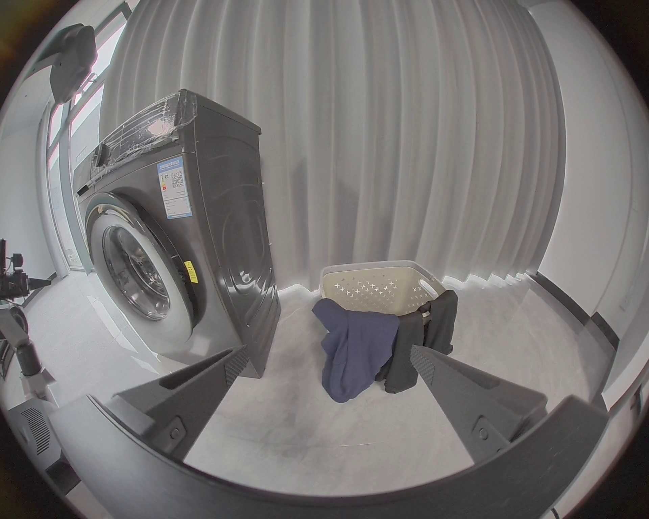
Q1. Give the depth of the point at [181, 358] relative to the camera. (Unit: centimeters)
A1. 53.3cm

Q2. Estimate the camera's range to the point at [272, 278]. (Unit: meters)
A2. 0.754m

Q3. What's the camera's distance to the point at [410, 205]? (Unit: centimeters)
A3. 86.3cm

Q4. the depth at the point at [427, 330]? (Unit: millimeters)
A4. 431mm

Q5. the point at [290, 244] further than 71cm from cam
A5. Yes

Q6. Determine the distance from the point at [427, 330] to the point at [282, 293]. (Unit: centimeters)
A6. 80.5cm

